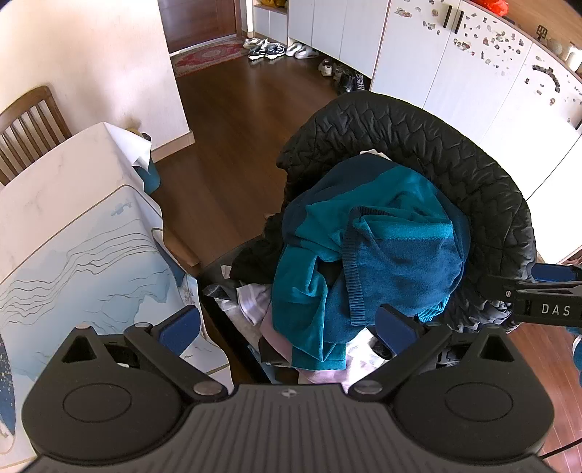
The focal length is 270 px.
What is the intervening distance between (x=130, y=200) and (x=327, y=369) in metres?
0.38

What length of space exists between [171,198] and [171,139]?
35.3 cm

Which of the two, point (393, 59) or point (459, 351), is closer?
point (459, 351)

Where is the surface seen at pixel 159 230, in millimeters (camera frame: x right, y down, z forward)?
(-210, -19, 402)

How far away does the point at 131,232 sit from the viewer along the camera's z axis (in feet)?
0.95

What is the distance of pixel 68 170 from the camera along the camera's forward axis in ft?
1.05

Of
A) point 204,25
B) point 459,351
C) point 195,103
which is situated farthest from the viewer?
point 204,25

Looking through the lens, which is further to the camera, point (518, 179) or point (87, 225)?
point (518, 179)

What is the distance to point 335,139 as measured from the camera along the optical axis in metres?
0.46

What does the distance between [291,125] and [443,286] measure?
4.562 ft

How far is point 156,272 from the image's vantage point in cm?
27.1

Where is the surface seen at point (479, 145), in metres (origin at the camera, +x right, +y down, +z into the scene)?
(1.001, -0.510, 1.108)

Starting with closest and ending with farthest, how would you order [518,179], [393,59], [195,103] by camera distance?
1. [518,179]
2. [393,59]
3. [195,103]

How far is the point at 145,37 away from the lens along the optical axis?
30.14 inches

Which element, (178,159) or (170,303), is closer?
(170,303)

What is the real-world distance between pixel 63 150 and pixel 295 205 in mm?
446

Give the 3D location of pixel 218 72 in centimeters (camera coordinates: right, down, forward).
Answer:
(-57.5, -136.2, 183.1)

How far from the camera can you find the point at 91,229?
27.8 cm

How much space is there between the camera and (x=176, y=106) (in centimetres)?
114.9

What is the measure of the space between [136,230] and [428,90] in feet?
5.12

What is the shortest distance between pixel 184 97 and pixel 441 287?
195.4 centimetres

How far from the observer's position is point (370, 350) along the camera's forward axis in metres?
0.37

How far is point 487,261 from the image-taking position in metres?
0.33
